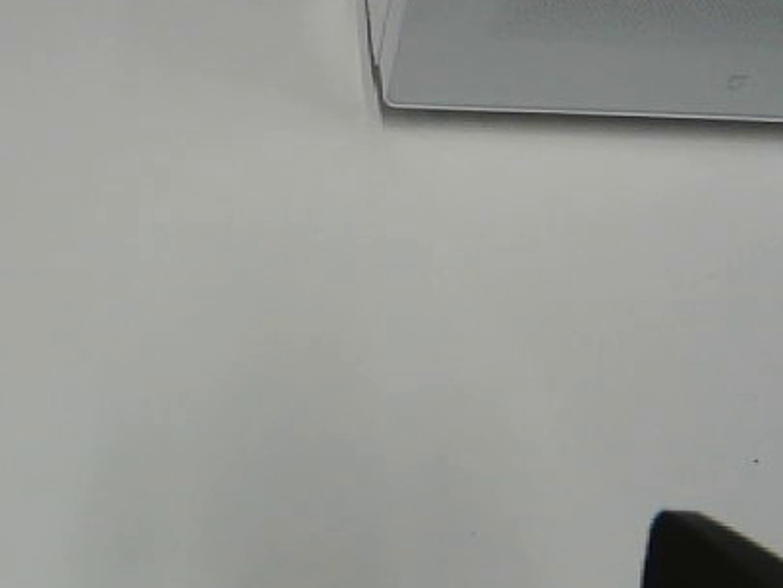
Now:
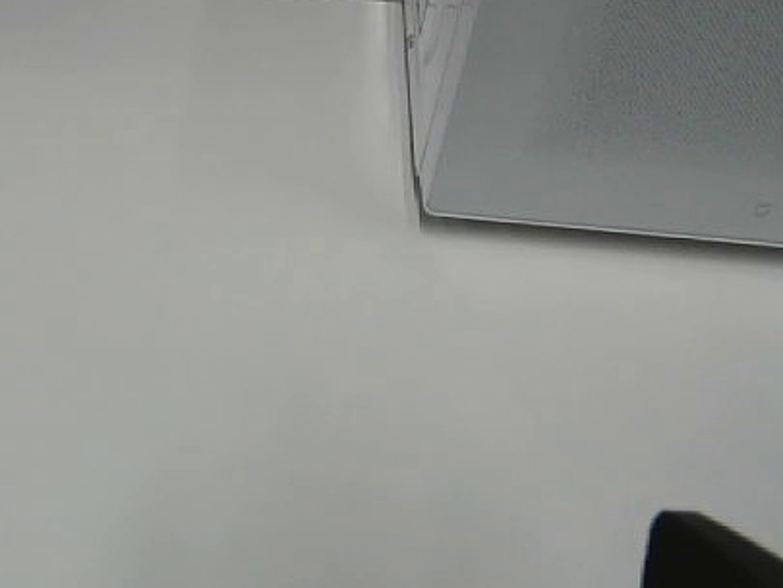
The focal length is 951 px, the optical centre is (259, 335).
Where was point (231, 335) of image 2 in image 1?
[187, 250]
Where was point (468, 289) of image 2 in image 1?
[435, 184]
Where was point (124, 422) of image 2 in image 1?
[80, 351]
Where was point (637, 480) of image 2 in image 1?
[614, 376]
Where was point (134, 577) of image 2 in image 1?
[101, 513]
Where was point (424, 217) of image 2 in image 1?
[385, 110]
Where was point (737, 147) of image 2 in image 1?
[714, 15]
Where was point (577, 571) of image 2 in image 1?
[555, 475]
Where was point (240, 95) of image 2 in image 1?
out of view
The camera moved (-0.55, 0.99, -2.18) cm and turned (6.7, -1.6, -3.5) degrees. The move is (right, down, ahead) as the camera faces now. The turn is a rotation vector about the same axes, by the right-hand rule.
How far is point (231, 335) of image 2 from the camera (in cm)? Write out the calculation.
Same point in image 1: (187, 250)
Lens distortion: small
Without the rotation = (187, 250) rotated by (-6.7, 1.6, 3.5) degrees = (216, 358)
Shift in y = 358 - 335 = 23 px
Pixels from centre = 358 - 335 = 23 px
Depth = (focal length · move down - pixels from centre · move ahead) / shift = (951 · 0.99 - 23 · (-2.18)) / 23 = (941.49 - (-50.14)) / 23 = 991.63 / 23 = 43.1 cm
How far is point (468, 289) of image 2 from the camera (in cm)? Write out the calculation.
Same point in image 1: (435, 184)
Lens distortion: small
Without the rotation = (435, 184) rotated by (-6.7, 1.6, 3.5) degrees = (466, 308)
Shift in y = 308 - 289 = 19 px
Pixels from centre = 308 - 335 = -27 px
Depth = (focal length · move down - pixels from centre · move ahead) / shift = (951 · 0.99 - (-27) · (-2.18)) / 19 = (941.49 - 58.86) / 19 = 882.63 / 19 = 46.5 cm
